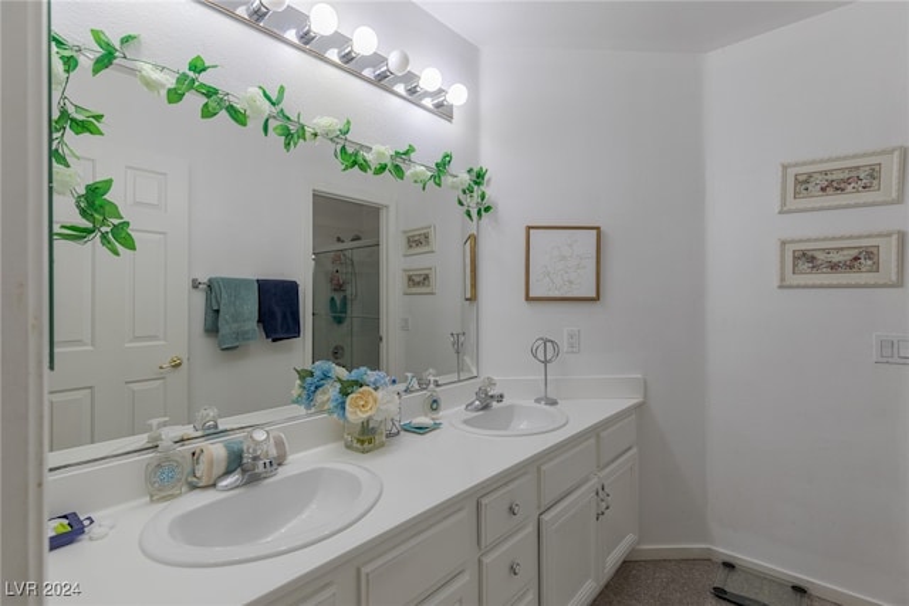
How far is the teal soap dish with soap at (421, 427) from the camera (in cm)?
146.8
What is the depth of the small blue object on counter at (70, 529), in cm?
78.8
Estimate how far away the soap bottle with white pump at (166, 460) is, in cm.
94.8
